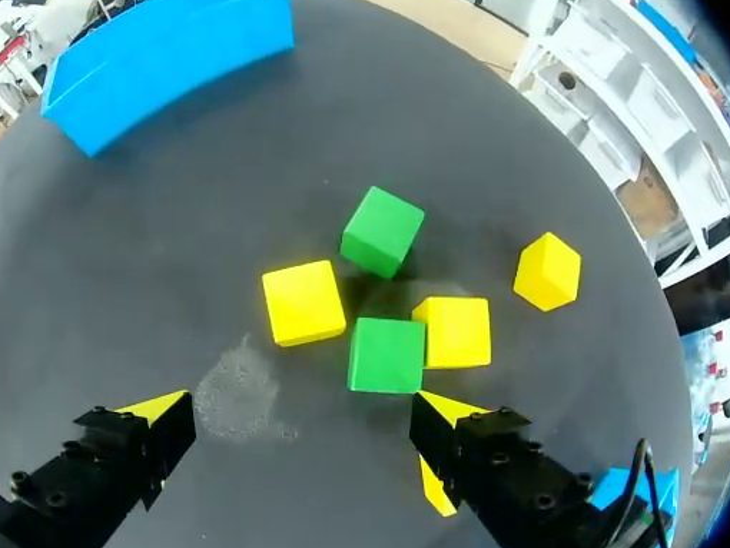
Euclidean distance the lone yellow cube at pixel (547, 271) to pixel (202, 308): 183 millimetres.
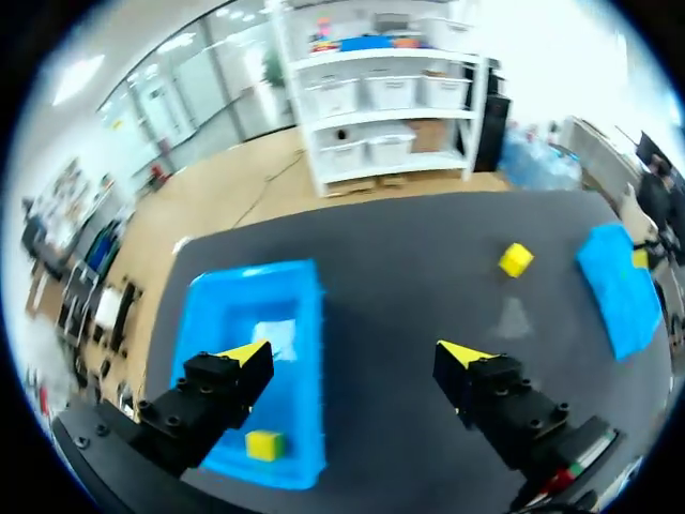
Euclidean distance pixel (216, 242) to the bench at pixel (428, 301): 391 millimetres.
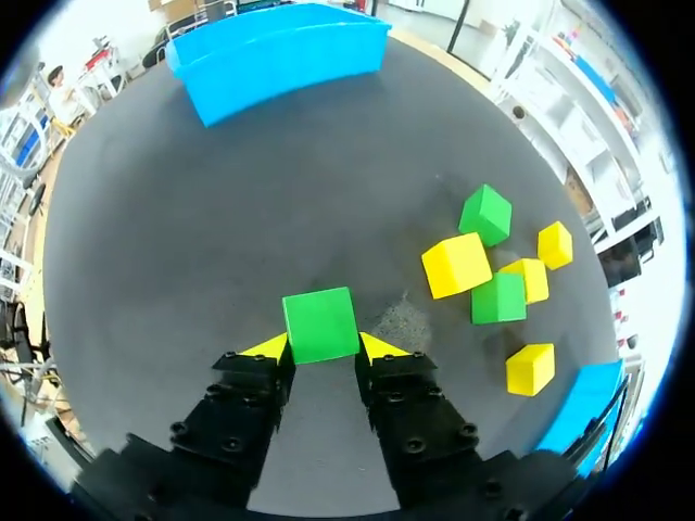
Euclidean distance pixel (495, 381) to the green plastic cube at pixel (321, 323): 136 millimetres.
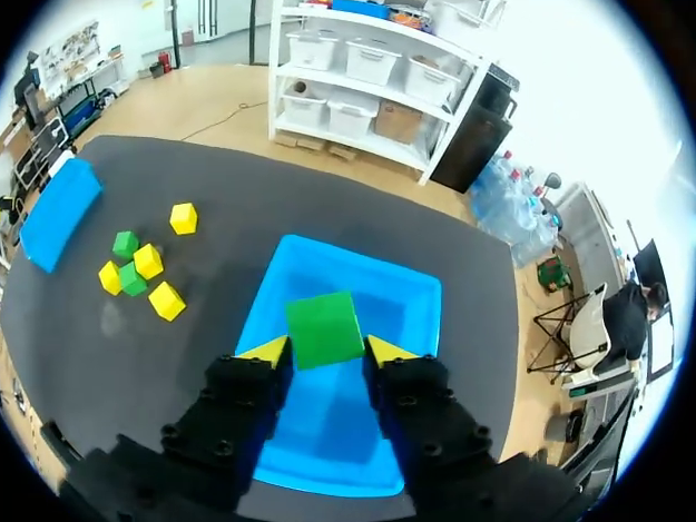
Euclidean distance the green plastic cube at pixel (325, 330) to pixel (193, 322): 207 millimetres.
